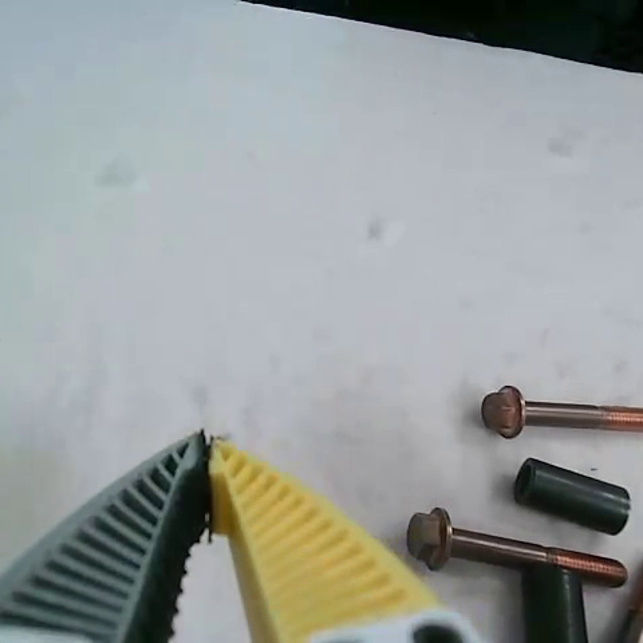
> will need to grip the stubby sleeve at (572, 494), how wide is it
18 mm
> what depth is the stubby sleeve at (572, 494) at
220 mm
